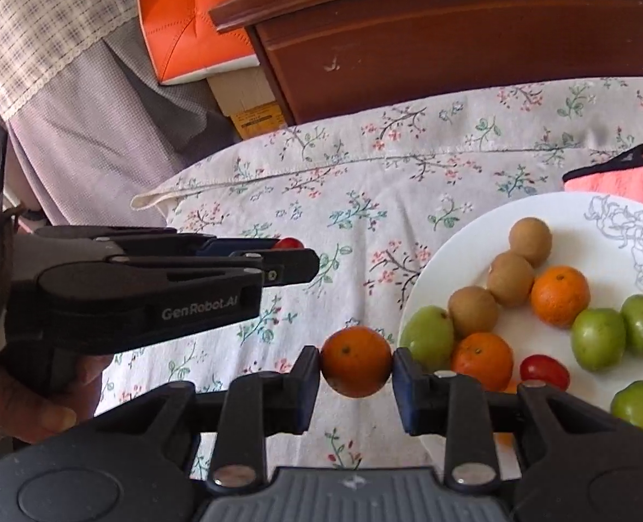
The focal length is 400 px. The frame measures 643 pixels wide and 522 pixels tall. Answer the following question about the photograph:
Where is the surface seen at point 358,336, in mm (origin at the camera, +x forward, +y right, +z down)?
(135, 12, 25)

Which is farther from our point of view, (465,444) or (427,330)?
(427,330)

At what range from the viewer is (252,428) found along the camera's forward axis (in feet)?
0.235

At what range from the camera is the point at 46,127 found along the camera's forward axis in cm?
48.8

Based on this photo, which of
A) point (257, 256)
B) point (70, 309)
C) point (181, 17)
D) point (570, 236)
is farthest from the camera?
point (181, 17)

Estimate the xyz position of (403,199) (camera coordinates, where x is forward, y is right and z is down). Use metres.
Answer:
(0.315, 0.064, -0.049)

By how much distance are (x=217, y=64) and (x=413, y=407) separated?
498 mm

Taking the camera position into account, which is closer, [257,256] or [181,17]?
[257,256]

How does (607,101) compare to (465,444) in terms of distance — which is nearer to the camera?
(465,444)

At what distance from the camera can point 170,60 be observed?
0.475 metres

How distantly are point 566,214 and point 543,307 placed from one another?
0.080 metres

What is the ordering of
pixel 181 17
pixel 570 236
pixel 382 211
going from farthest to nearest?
pixel 181 17 > pixel 382 211 > pixel 570 236

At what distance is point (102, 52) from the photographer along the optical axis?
44.8 cm

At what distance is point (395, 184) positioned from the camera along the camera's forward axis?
0.332 metres

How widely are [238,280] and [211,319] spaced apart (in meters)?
0.016

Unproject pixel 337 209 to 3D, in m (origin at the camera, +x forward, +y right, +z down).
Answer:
(0.333, 0.013, -0.042)

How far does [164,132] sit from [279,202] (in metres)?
0.299

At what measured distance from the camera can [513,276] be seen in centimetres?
20.3

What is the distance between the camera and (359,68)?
0.360 metres

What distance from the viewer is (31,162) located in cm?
52.9

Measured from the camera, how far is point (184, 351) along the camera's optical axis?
0.951ft

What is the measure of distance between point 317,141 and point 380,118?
65mm

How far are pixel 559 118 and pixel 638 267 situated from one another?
0.171m
